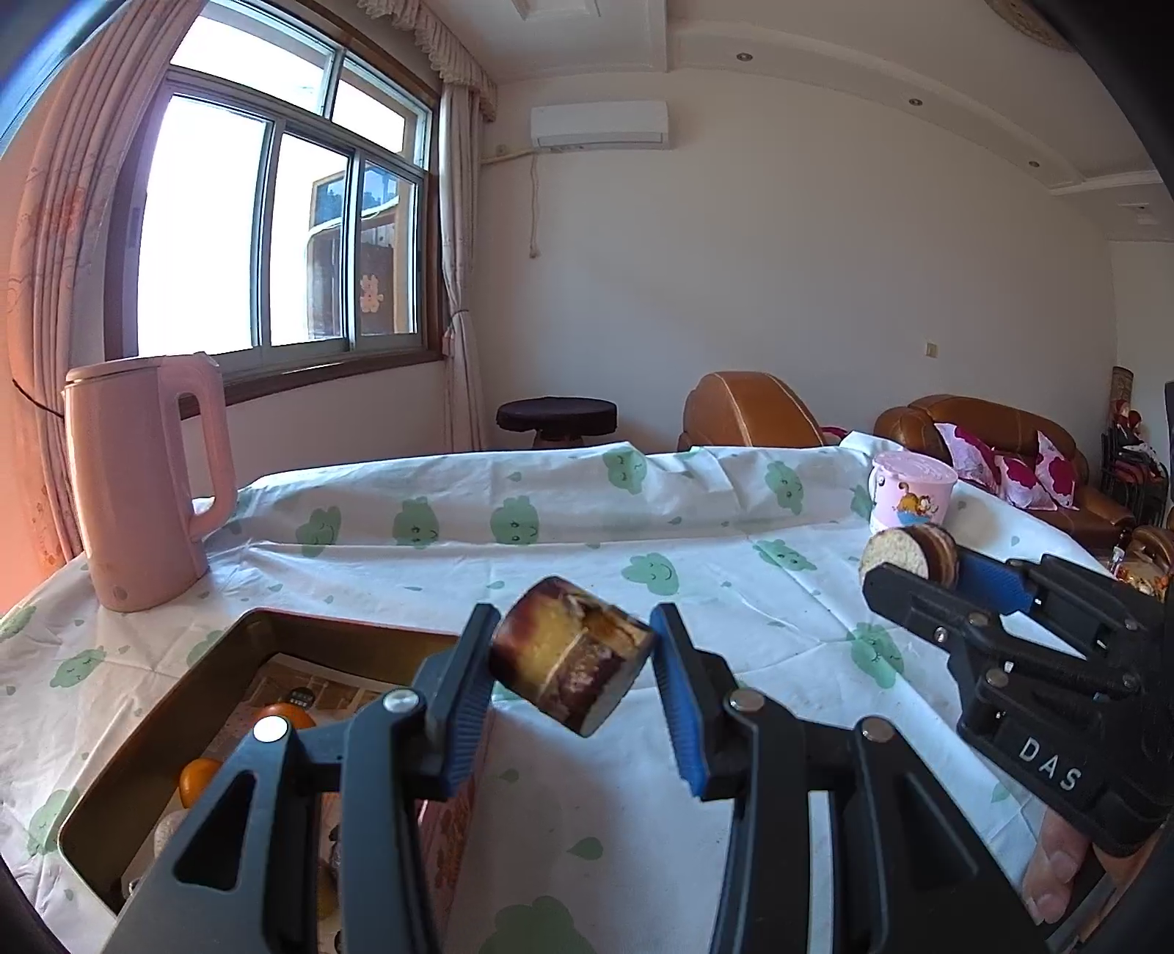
**If the column index for the cup were accidentally copied from the brown-and-yellow fruit chunk, would it be too small or too large, with columns numbered left to right?**
Too small

**Would cropping away the right half of this picture keep the cup in view?**
No

**If a depth image from this camera shows near things brighter, would the cup appear brighter than the brown-and-yellow fruit chunk?**
No

**Tearing strips off a print of this image starting at its bottom, which of the cup or the brown-and-yellow fruit chunk is torn away first?**
The brown-and-yellow fruit chunk

**With a depth crop keeping only points closer than some threshold, which of the cup or the brown-and-yellow fruit chunk could be kept while the other is removed?**
The brown-and-yellow fruit chunk

